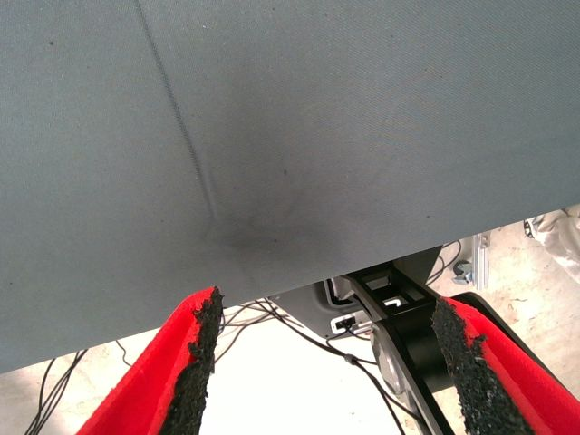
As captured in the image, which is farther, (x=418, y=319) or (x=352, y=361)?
(x=352, y=361)

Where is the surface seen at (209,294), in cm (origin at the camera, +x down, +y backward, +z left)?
(1.9, -9.0, 2.2)

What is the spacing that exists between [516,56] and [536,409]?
0.213 meters

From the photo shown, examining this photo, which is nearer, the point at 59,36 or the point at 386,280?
the point at 59,36

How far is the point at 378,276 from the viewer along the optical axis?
0.802 metres

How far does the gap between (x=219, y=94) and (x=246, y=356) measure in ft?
4.359

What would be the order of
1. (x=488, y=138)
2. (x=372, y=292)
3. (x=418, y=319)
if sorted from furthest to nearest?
(x=372, y=292)
(x=418, y=319)
(x=488, y=138)

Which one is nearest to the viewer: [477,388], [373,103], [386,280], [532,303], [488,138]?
[477,388]

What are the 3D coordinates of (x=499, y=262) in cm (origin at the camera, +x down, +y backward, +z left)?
(16.9, -143.6, -83.7)

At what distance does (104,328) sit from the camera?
0.735ft

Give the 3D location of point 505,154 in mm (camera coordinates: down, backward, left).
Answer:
(-44, -232, -139)

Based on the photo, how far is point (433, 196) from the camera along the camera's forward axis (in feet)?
0.769

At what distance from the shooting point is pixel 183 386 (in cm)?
6.8

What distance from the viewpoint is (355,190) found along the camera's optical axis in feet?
0.726

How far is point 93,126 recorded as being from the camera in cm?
17.7

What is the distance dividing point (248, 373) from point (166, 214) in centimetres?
134.9

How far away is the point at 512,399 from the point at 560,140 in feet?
0.777

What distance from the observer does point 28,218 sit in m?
0.189

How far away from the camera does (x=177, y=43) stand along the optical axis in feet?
0.555

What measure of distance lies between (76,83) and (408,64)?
172mm

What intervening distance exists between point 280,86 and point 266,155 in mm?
38

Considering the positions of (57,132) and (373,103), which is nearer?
(57,132)

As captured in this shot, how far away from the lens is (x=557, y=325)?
1683mm
